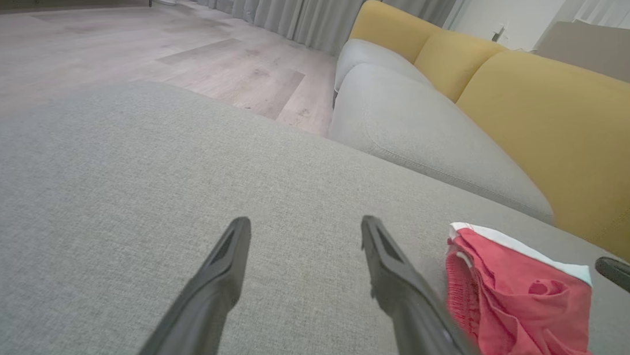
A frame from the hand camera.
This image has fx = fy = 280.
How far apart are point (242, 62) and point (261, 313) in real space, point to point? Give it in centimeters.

211.1

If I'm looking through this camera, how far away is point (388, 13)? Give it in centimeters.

259.2

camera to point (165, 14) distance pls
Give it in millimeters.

2440

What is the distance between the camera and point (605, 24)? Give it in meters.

1.486

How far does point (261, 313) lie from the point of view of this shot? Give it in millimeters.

187

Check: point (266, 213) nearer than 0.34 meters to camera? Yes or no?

Yes

